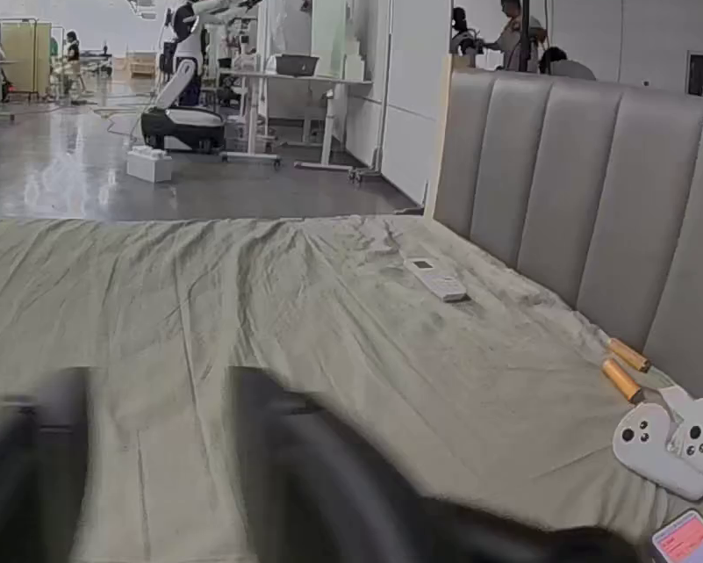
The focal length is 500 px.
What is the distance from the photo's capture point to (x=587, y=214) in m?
0.769

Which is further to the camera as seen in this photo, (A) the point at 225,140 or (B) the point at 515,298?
(A) the point at 225,140

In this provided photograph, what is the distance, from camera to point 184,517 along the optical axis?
14.35 inches

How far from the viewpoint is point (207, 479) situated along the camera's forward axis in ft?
1.332

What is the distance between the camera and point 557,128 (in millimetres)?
810

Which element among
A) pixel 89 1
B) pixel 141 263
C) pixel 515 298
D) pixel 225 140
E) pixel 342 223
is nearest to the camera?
pixel 141 263

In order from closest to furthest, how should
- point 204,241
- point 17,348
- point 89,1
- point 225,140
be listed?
1. point 17,348
2. point 204,241
3. point 225,140
4. point 89,1

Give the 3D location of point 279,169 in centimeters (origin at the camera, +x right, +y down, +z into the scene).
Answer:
(-54.8, -87.1, 381.3)

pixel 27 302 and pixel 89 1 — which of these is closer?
pixel 27 302

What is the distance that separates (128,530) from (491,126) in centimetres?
91.4

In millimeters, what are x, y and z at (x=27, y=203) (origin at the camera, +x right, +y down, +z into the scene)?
(-1801, -390, 2360)

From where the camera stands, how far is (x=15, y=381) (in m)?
0.437

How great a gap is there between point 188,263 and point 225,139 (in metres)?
3.858

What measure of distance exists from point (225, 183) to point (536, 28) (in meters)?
3.015

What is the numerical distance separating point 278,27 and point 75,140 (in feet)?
8.721

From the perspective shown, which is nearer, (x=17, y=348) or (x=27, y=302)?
(x=17, y=348)

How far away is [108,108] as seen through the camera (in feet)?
18.328

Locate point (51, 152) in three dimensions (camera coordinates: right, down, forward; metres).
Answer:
(-2.473, -1.031, 3.511)

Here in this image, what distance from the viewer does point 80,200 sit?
8.329ft

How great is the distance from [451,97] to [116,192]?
2.357 metres

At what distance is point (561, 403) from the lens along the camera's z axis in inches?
23.07

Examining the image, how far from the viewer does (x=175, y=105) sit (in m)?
3.886

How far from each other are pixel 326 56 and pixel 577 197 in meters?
3.564
